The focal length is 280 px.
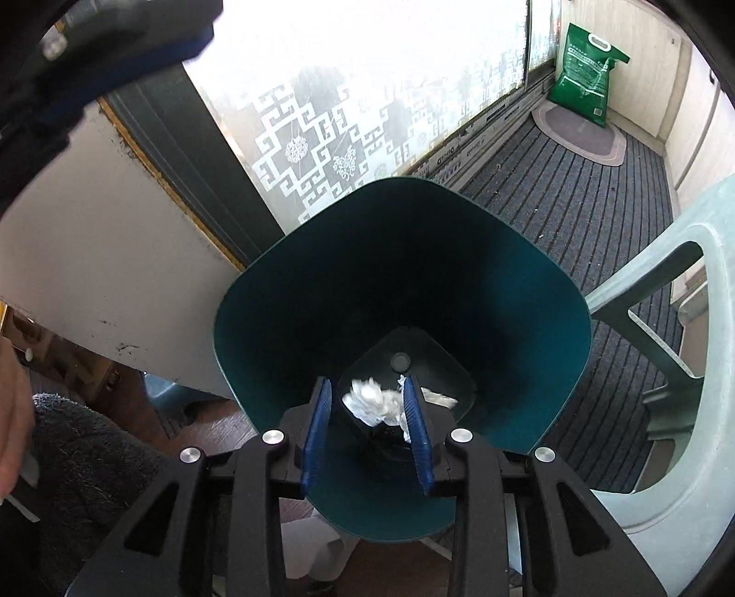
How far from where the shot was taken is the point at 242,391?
17.2cm

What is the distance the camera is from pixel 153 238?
0.15 m

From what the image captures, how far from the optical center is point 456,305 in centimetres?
31.8

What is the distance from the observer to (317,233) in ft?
0.74

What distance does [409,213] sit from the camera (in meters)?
0.25

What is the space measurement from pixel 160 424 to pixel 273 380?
30.90 inches

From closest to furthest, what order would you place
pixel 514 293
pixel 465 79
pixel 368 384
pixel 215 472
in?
pixel 215 472
pixel 368 384
pixel 514 293
pixel 465 79

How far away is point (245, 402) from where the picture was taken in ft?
0.54

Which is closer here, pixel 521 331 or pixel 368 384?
pixel 368 384

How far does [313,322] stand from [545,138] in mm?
875

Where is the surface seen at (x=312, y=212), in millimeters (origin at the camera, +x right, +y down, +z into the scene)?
(-67, -121, 331)

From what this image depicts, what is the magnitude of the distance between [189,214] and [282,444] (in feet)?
0.62

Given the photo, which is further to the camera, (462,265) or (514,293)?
(462,265)

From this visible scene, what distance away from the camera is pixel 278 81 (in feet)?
0.60

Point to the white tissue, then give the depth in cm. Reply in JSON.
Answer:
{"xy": [372, 402], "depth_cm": 17.8}

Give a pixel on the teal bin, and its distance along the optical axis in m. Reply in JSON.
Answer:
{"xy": [285, 294], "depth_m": 0.244}

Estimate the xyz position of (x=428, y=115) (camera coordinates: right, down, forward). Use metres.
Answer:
(0.101, -0.318, 0.375)

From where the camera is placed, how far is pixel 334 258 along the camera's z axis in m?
0.26

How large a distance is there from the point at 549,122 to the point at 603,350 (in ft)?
2.59
